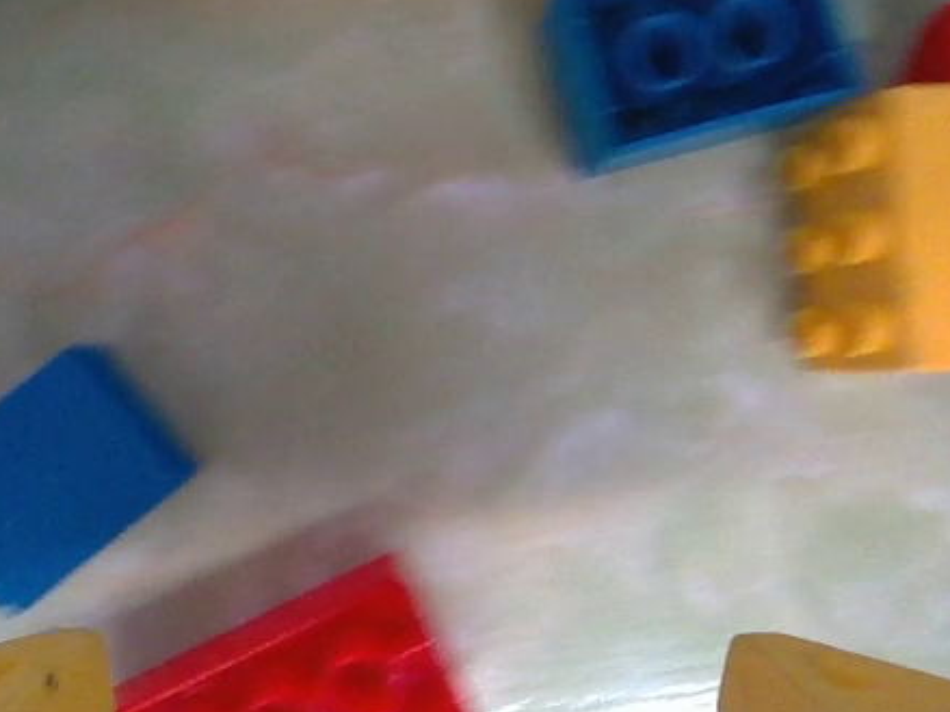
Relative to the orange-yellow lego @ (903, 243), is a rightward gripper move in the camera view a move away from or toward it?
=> toward
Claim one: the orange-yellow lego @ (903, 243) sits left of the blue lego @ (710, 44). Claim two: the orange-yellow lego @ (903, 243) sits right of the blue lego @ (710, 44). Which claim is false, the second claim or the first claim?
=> the first claim
